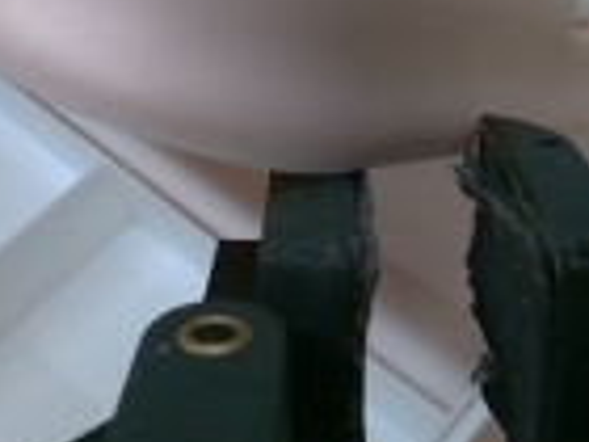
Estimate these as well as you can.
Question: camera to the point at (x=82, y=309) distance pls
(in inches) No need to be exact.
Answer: 9 inches.

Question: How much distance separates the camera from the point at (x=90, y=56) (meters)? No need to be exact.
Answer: 0.09 meters.

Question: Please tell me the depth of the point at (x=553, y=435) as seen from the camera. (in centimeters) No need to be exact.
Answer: It's about 8 centimeters away.

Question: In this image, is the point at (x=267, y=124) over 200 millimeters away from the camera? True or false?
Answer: false

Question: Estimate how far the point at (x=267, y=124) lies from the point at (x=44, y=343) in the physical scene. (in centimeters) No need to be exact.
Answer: Looks like 15 centimeters.

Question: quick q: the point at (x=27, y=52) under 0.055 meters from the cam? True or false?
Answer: false

